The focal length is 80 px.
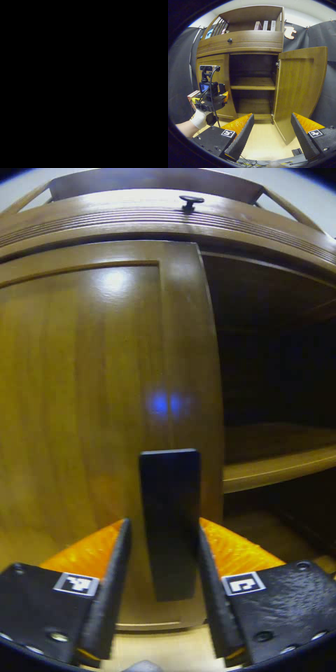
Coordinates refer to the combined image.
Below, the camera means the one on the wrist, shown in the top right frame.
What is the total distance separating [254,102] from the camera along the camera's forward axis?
74.5cm

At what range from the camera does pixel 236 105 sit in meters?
0.696

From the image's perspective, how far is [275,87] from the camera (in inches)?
16.07

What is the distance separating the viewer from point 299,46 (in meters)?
0.768

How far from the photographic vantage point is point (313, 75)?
130 millimetres

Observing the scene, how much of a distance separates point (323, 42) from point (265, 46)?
0.790 m

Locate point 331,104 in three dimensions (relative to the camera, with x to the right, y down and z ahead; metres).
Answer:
(0.746, 0.231, 0.376)

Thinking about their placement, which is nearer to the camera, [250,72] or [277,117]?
[277,117]

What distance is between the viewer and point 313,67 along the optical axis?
0.127 meters

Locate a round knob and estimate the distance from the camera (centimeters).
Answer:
[230,40], 32.5 centimeters

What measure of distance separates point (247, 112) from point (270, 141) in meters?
0.326

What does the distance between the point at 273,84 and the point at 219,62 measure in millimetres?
379

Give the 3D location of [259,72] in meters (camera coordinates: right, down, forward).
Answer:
(0.076, -0.137, 0.735)

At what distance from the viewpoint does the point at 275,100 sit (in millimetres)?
411

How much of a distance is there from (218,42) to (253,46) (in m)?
0.224

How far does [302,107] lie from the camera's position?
0.561 ft

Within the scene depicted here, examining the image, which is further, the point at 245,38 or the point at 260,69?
the point at 260,69

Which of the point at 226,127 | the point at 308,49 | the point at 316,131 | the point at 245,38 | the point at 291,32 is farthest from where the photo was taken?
the point at 291,32
